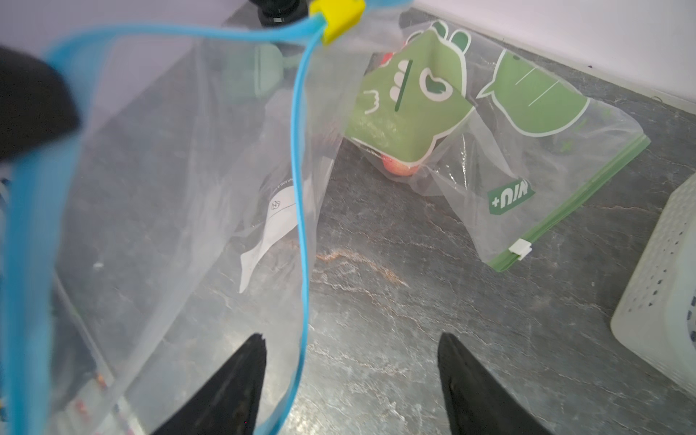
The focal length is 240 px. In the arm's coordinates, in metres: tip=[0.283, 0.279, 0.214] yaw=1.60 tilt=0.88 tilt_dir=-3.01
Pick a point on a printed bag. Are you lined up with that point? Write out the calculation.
Printed bag: pixel (527, 112)
Spot straight below the gripper: (372, 335)
Error right in the picture ≈ 0.173 m
Error up in the picture ≈ 0.202 m
Picture right, in the arm's axes = (cos(yaw), sin(yaw)) = (cos(1.60), sin(1.60)) = (-0.029, 1.000)
Picture up, in the arm's axes = (-sin(yaw), cos(yaw)) = (-1.000, -0.029)
Move = error right × picture right + error up × picture up = 0.173 × (-0.029, 1.000) + 0.202 × (-1.000, -0.029) = (-0.207, 0.167) m
New position = tip + move = (0.283, 0.279) + (-0.207, 0.167) = (0.076, 0.446) m
Length of the move = √((-0.207)² + 0.167²) = 0.266 m
Lined up (within 0.02 m)? 0.266 ≥ 0.02, so no
